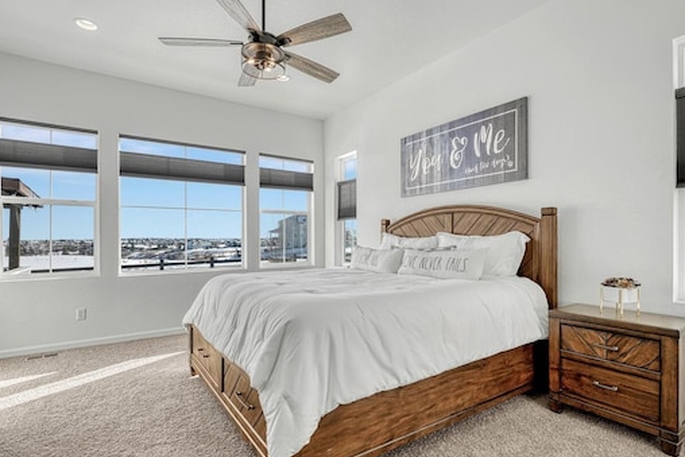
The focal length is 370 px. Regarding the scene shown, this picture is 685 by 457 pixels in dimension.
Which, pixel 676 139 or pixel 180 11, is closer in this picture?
pixel 676 139

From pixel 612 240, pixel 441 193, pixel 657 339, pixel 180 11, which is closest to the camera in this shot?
pixel 657 339

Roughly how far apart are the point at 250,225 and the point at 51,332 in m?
2.42

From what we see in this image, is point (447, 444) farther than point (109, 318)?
No

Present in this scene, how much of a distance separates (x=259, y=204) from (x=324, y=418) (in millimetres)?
3982

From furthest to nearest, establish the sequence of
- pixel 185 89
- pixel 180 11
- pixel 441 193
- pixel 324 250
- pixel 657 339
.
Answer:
pixel 324 250 > pixel 185 89 > pixel 441 193 > pixel 180 11 > pixel 657 339

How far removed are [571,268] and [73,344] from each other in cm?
486

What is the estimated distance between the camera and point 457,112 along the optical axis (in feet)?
12.2

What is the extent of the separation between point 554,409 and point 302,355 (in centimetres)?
188

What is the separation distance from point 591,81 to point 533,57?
56 centimetres

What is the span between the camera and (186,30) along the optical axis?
3329 mm

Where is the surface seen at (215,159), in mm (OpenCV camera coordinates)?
(-1685, -908, 5006)

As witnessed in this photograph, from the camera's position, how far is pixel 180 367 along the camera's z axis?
340 centimetres

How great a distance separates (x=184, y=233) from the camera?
4844 millimetres

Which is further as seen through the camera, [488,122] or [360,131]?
[360,131]

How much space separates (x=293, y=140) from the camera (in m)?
5.56

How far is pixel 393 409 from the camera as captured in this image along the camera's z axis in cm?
189

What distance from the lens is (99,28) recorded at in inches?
132

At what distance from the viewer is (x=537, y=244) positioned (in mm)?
2890

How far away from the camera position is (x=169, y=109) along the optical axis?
182 inches

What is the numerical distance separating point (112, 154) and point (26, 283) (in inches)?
62.9

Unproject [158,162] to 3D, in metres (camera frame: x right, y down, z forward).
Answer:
(-2.24, -0.80, 4.61)

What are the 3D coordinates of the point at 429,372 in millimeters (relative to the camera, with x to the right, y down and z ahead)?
(468, 774, 1963)
